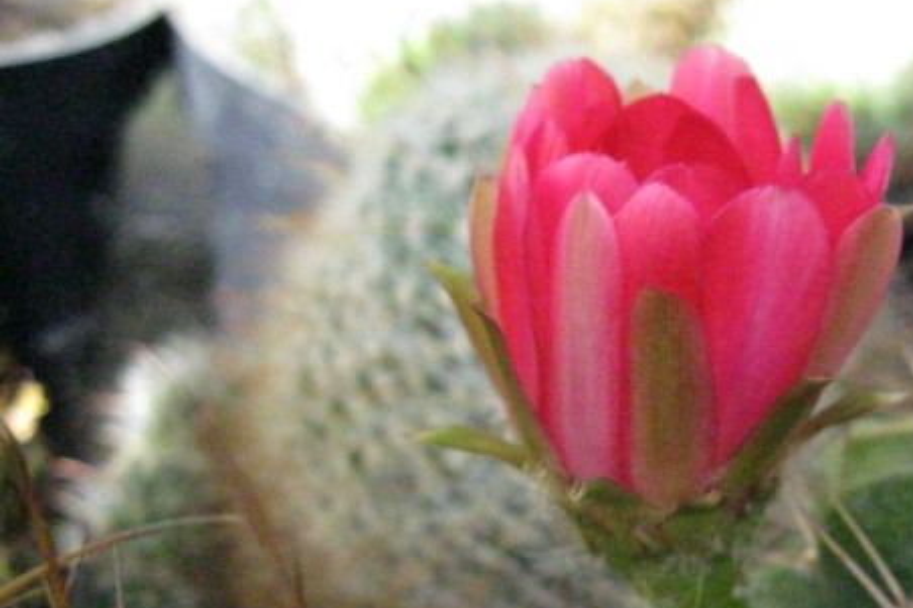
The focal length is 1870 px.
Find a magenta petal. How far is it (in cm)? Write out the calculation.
Pixel: (586, 344)
Edges: (586, 192), (588, 479)
Apparent size = sqrt((588 - 586)^2 + (479 - 192)^2) = 287 px
Actual size ≈ 2.7 cm
Depth = focal length * actual size / apparent size = 1870 * 2.7 / 287 = 17.6 cm
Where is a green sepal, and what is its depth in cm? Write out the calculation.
Pixel: (669, 398)
Edges: (663, 291), (673, 505)
Apparent size = sqrt((673 - 663)^2 + (505 - 291)^2) = 214 px
Actual size ≈ 2.0 cm
Depth = focal length * actual size / apparent size = 1870 * 2.0 / 214 = 17.5 cm
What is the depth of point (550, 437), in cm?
18.6
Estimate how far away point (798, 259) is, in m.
0.172
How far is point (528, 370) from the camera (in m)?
0.184
